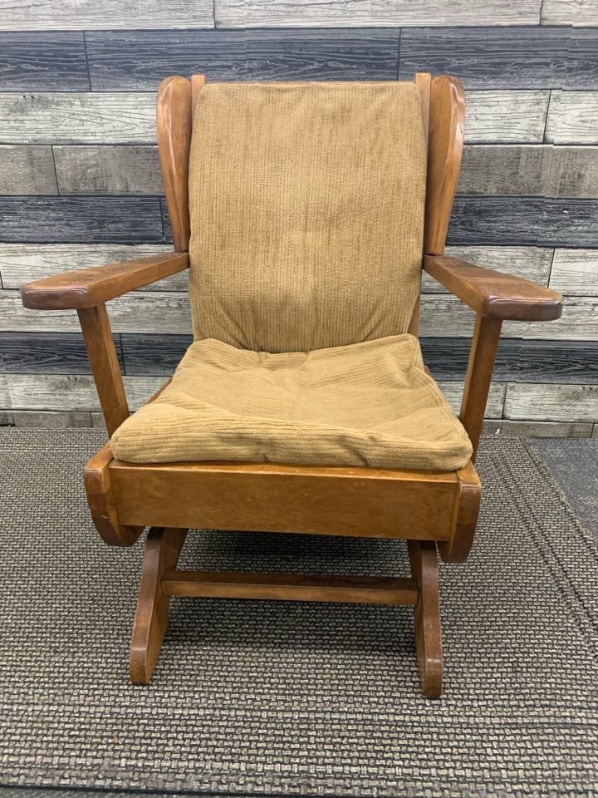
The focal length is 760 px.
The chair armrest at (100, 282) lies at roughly 27.3 inches from the camera.
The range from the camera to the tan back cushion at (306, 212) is 37.0 inches.
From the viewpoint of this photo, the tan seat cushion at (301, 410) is 29.6 inches away.
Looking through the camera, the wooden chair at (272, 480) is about 26.7 inches away.
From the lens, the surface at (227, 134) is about 36.9 inches away.
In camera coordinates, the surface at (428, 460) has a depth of 26.2 inches.
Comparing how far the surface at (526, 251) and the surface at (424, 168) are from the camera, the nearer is the surface at (424, 168).
